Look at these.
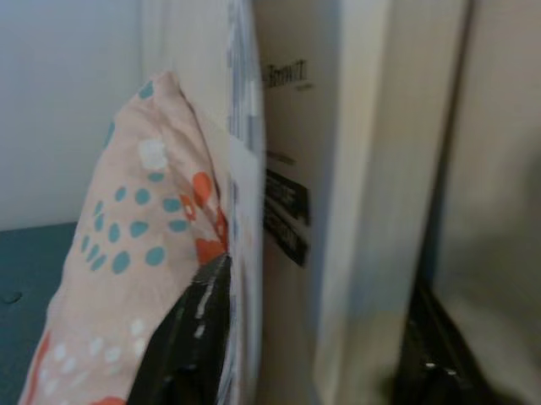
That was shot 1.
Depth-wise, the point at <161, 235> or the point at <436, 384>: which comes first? The point at <436, 384>
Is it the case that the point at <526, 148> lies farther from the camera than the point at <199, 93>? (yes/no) No
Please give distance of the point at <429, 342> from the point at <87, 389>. ~161 millimetres
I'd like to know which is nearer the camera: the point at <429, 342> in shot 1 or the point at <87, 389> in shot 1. The point at <429, 342> in shot 1
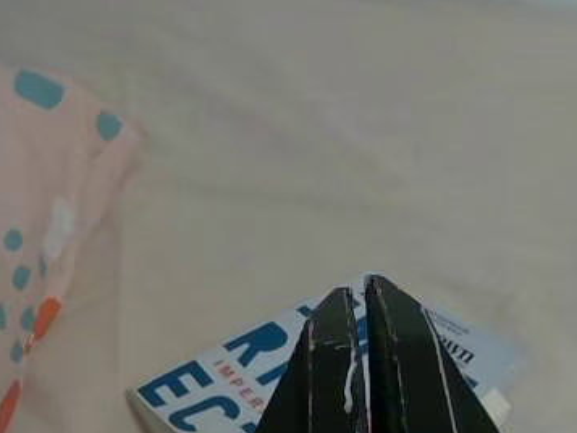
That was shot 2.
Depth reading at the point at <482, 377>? ~405 millimetres
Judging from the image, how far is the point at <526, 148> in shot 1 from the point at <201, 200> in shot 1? ~209 millimetres
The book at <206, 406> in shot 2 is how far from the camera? ~383 millimetres
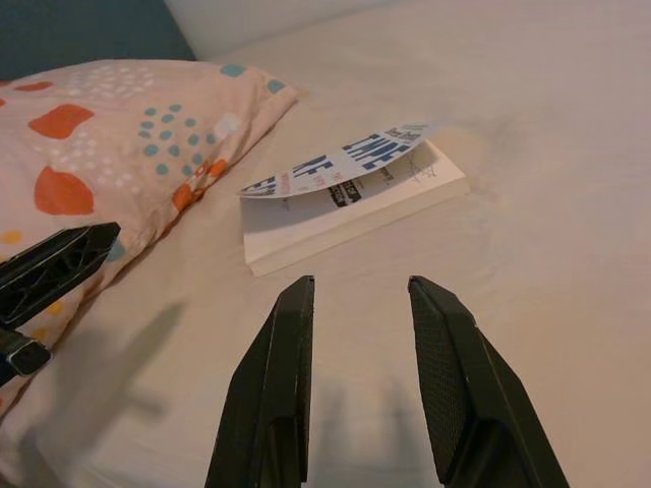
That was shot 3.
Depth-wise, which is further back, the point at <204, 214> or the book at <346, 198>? The point at <204, 214>
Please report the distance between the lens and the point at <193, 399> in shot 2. ~387 millimetres
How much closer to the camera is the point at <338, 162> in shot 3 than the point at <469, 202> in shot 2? 179 millimetres
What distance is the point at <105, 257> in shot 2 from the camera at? ~465 millimetres
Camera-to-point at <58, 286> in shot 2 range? ~416 millimetres
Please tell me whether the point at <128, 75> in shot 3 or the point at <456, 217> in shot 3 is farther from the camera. The point at <128, 75> in shot 3
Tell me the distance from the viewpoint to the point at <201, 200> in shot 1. ~250 millimetres
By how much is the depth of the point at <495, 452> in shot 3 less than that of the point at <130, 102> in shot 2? 518 millimetres
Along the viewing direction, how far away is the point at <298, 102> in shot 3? ~599 millimetres
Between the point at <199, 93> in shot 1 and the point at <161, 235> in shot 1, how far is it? ~143 millimetres
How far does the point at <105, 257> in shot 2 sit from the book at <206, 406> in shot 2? ~140 millimetres
